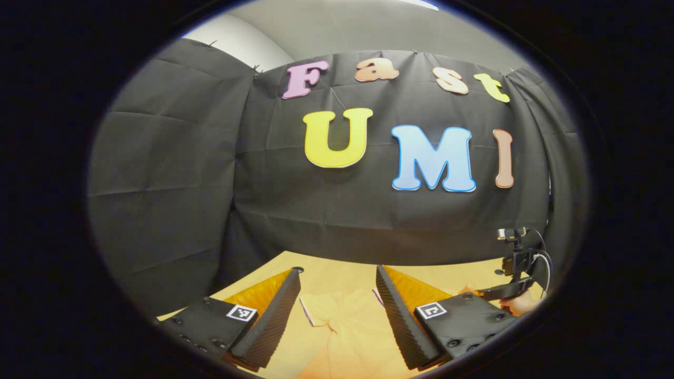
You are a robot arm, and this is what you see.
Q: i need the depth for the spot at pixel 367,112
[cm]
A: 73.3cm
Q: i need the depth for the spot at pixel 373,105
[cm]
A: 73.4cm
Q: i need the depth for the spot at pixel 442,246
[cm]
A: 63.4cm
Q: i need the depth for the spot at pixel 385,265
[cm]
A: 70.3cm
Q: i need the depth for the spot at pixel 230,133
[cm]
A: 96.4cm
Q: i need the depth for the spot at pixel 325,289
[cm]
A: 50.6cm
